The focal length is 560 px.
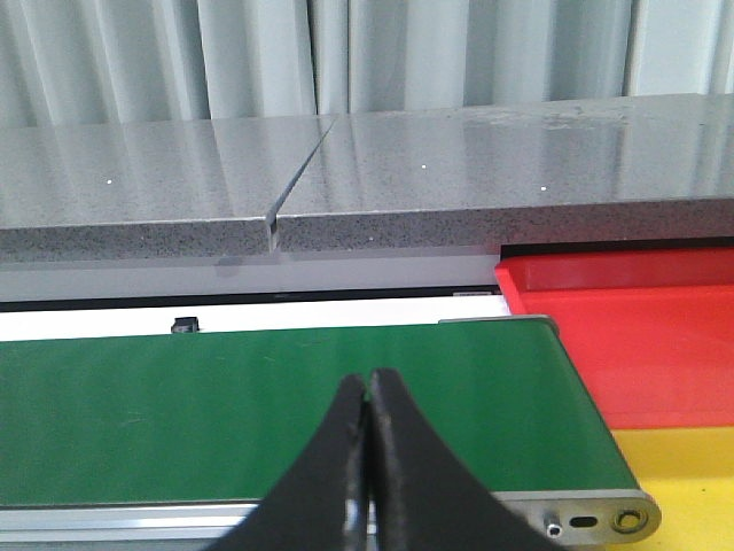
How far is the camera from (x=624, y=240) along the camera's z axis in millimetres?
529

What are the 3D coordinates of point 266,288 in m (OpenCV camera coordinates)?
(-0.101, 0.028, 0.585)

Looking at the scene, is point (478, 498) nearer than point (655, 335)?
Yes

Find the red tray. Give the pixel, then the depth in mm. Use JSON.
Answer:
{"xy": [642, 333], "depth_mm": 480}

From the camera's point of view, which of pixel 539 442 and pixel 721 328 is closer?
pixel 539 442

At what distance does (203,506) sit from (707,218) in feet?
1.591

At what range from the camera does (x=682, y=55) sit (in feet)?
3.384

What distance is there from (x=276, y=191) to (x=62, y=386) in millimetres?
322

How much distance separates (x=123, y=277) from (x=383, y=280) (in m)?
0.268

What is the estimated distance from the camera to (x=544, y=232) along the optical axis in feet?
1.734

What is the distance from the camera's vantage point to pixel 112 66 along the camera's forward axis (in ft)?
3.628

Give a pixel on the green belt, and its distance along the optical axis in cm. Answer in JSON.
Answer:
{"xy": [231, 414], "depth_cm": 31.2}

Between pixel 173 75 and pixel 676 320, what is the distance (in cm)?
97.7

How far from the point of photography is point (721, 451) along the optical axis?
33.2cm

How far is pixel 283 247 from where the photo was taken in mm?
548

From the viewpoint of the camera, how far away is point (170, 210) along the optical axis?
57.0 centimetres

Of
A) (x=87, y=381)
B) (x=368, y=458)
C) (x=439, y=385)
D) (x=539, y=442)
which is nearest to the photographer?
(x=368, y=458)

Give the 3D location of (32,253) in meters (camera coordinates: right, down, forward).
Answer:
(-0.327, -0.009, 0.562)

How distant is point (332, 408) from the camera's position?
0.322 feet
